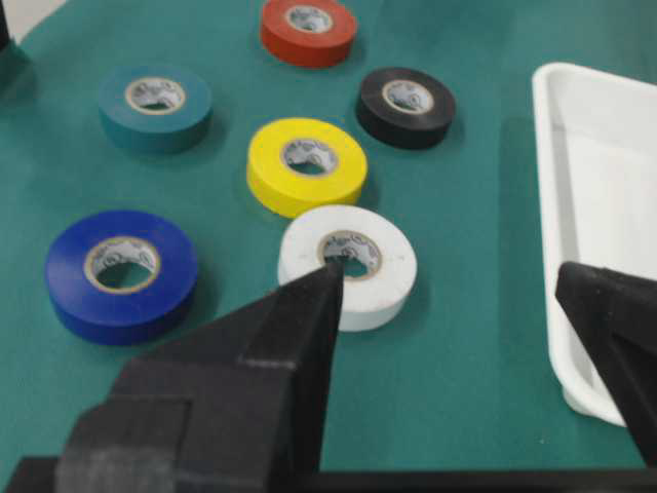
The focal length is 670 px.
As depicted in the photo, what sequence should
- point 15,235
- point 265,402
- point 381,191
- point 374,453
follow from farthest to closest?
point 381,191 > point 15,235 > point 374,453 > point 265,402

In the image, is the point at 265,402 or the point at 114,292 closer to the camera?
the point at 265,402

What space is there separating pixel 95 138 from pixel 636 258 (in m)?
0.36

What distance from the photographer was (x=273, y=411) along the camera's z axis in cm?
8.2

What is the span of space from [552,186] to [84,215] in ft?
0.91

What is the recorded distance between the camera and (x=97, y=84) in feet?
1.50

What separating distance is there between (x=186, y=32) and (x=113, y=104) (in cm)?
12.2

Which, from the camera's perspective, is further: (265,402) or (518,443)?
(518,443)

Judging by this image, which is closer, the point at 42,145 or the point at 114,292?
the point at 114,292

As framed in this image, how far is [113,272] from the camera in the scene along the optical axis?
0.36m

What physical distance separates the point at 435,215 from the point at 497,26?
0.26 meters

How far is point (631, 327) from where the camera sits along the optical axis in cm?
13.8

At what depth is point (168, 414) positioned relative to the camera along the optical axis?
0.266 feet

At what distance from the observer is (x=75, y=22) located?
0.50 metres

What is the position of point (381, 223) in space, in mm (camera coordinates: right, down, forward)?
(33, -19, 391)

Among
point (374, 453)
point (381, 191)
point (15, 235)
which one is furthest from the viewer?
point (381, 191)

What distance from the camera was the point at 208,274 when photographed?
37.3 cm

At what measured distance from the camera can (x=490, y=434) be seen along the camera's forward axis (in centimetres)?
33.7

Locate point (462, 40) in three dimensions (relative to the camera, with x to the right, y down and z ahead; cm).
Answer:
(11.9, -18.6, 57.5)

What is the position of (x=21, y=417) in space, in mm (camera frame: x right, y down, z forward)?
(-138, 73, 303)

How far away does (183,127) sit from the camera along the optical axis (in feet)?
1.37

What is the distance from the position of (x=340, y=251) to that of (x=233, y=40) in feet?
0.73

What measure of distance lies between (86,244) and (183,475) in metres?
0.30
